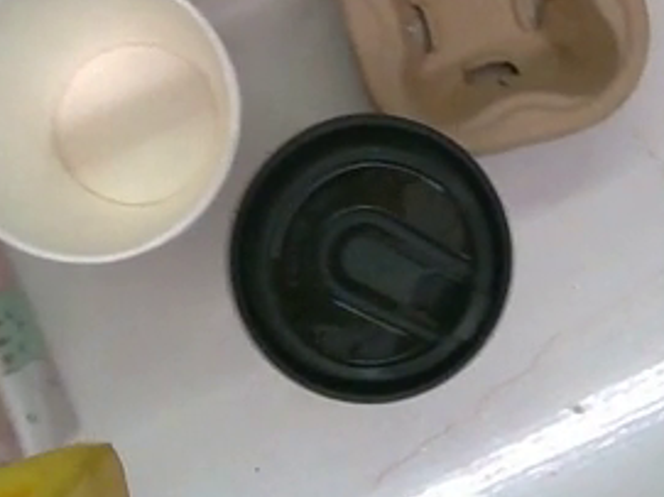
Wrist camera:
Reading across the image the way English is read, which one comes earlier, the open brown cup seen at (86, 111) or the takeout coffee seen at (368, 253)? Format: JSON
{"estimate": "the open brown cup"}
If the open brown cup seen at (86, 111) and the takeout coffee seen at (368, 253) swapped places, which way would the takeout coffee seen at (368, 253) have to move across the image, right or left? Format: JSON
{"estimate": "left"}
